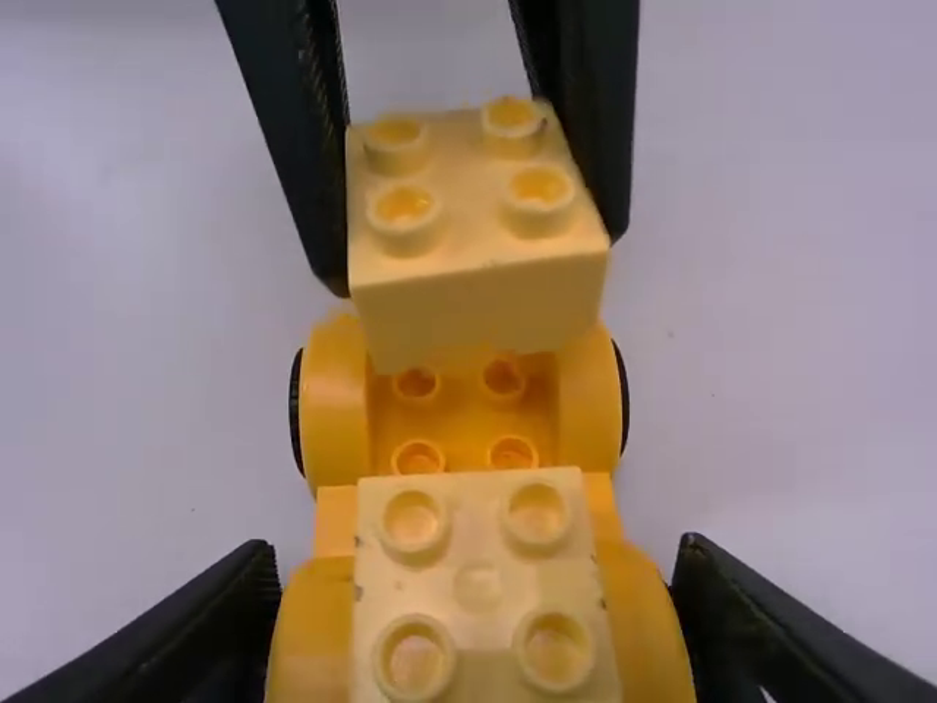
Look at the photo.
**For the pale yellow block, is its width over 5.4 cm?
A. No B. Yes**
A. No

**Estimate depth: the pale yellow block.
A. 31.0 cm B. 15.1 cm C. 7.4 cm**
C. 7.4 cm

